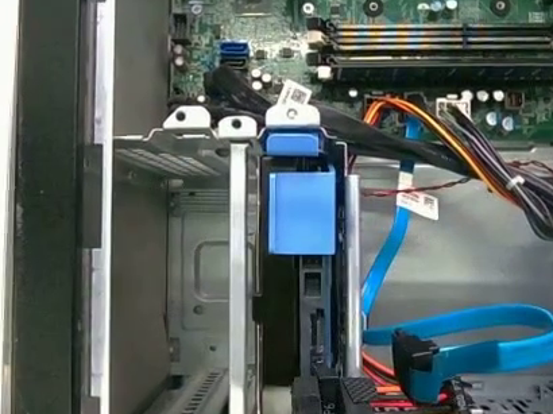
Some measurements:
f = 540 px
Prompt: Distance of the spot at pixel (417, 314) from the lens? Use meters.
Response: around 0.323 m

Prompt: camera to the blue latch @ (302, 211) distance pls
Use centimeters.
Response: around 17.0 cm

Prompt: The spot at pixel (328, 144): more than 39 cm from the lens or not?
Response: no

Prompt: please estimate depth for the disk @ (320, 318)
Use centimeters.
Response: around 17.5 cm

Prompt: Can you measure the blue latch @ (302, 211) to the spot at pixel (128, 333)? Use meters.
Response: around 0.118 m

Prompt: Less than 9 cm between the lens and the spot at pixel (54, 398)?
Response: no

